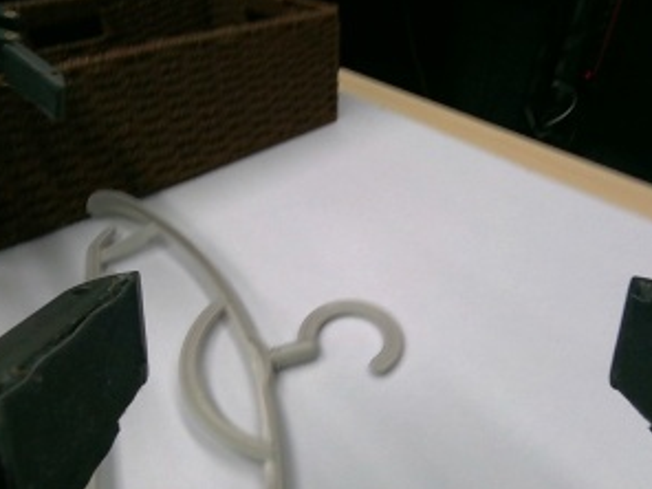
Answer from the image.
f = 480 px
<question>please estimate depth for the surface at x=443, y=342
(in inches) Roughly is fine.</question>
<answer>Roughly 12 in from the viewpoint.</answer>
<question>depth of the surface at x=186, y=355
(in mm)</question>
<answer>About 291 mm from the camera.</answer>
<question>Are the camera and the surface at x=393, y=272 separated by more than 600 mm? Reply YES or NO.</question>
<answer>NO</answer>
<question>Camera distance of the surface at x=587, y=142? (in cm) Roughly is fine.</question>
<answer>Roughly 156 cm.</answer>
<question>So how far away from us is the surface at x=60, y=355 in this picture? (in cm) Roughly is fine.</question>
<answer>Roughly 7 cm from the viewpoint.</answer>
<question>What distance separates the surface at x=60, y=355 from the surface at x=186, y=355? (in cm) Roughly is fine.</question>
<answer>The distance is about 24 cm.</answer>
